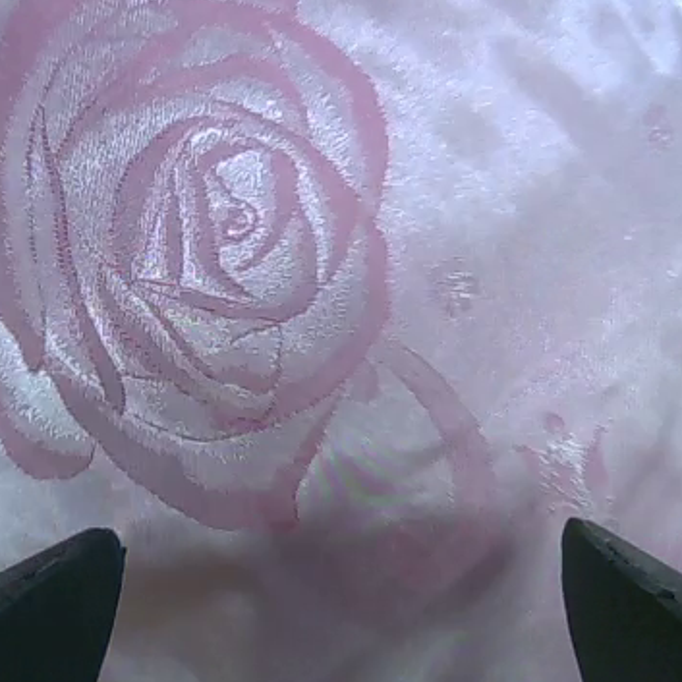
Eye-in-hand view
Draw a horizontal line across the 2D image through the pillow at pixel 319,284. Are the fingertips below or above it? Below.
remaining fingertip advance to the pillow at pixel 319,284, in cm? 3.5
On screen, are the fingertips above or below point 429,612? Above.
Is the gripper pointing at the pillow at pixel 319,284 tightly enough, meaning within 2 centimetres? No.
